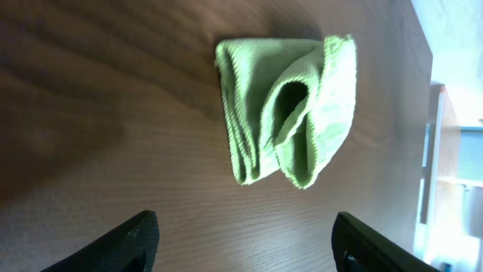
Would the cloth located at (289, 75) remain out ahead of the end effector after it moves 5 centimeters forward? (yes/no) yes
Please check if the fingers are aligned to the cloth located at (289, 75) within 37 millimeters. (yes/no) no
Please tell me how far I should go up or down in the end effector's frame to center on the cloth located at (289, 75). up: 3.9 centimeters
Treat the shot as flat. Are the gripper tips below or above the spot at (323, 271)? above
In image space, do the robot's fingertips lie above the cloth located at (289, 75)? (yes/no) no
